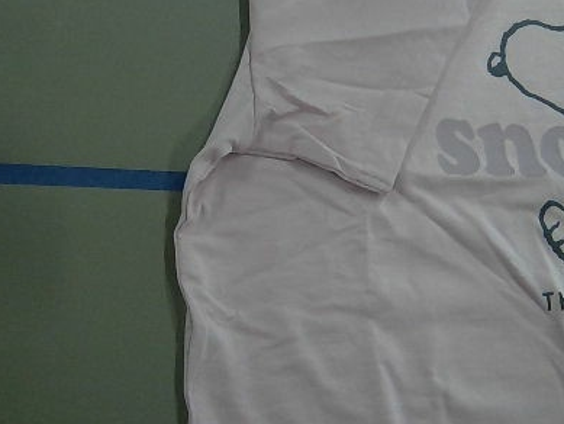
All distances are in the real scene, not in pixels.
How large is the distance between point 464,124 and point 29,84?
23.8 centimetres

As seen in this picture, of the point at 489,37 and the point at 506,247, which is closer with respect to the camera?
the point at 506,247

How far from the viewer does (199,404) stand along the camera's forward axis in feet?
1.035

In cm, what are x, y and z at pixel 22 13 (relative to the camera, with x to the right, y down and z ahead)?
(-13.2, -10.0, 33.4)

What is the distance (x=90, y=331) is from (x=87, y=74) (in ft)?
0.417

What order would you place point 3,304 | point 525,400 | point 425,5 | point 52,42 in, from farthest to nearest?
point 425,5
point 525,400
point 52,42
point 3,304

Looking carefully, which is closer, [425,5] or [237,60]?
[237,60]

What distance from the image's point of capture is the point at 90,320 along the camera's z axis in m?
0.311

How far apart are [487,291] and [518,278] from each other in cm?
2.1

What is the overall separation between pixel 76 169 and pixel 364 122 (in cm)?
15.5

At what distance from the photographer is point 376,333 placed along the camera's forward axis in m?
0.346

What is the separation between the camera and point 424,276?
1.181ft

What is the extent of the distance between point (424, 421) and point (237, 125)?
0.176 meters

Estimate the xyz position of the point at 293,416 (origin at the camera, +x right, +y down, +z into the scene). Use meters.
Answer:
(0.005, 0.096, 0.326)

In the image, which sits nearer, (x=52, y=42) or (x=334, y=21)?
(x=52, y=42)

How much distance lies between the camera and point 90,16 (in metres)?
0.343

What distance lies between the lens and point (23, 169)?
1.041ft

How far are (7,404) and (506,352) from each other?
247mm

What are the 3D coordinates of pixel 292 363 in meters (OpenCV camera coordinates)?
(0.005, 0.073, 0.331)

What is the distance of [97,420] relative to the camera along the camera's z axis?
30.2cm

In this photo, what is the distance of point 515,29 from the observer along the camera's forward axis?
0.414 meters

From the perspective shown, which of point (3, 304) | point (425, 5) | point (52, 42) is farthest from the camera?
point (425, 5)

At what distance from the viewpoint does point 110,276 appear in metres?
0.317
